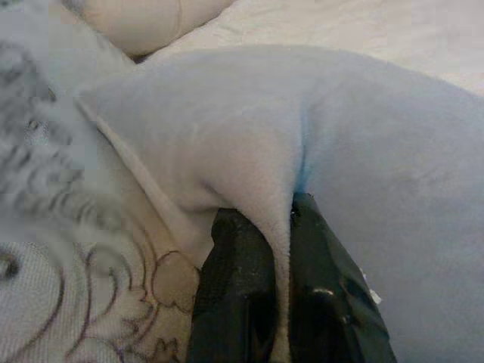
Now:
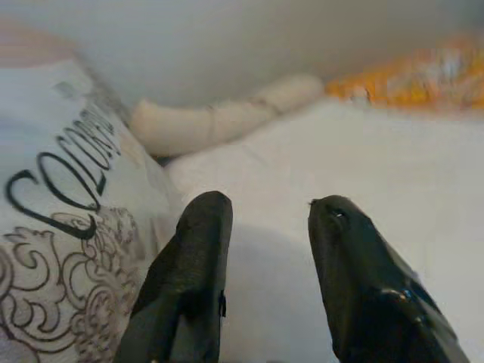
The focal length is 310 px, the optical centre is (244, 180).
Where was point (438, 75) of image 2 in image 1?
out of view
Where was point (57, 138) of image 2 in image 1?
out of view
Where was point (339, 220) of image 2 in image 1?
on the gripper
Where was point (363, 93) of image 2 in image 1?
out of view
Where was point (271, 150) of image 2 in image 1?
[249, 18]
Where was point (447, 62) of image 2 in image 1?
out of view
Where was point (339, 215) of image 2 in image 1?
on the gripper
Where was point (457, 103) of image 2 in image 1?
out of view
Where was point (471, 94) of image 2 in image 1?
out of view
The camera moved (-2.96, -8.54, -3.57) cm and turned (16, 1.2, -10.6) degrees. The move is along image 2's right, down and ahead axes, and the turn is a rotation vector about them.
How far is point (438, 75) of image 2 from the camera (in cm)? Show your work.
Same point in image 1: out of view, so can't triangulate
Depth by eye ≈ 109.8 cm
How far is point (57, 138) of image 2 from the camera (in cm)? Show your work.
Same point in image 1: out of view, so can't triangulate
Depth by eye ≈ 29.1 cm
